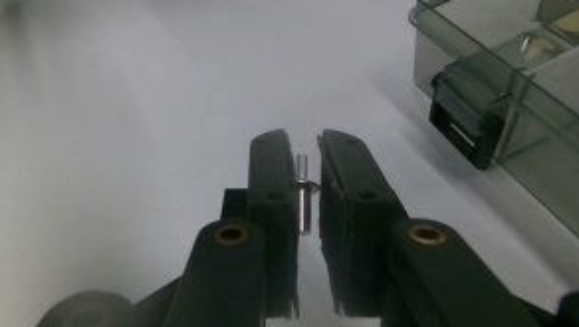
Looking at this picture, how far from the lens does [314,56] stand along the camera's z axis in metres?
0.201

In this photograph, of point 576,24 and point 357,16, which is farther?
point 357,16

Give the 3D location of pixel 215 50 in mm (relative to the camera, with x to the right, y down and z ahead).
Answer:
(-38, -58, 216)

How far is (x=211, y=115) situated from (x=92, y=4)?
5.70 inches

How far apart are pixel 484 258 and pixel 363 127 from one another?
63 mm

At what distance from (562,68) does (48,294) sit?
0.180 meters

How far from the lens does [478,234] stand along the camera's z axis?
0.454 feet

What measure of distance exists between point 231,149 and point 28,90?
13.1 centimetres

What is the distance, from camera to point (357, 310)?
8.1 cm

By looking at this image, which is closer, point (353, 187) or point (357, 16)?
point (353, 187)

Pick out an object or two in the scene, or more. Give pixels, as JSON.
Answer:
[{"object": "thin metal pin", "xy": [304, 191]}]

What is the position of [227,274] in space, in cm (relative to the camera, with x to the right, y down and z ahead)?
(-0.9, 1.5, 6.1)

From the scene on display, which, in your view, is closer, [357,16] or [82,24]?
[357,16]

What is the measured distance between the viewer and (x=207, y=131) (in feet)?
0.600

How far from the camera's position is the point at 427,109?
17.1cm

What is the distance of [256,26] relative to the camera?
221 millimetres

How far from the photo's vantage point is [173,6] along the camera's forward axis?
0.812 ft

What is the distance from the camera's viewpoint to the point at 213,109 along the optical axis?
0.190m
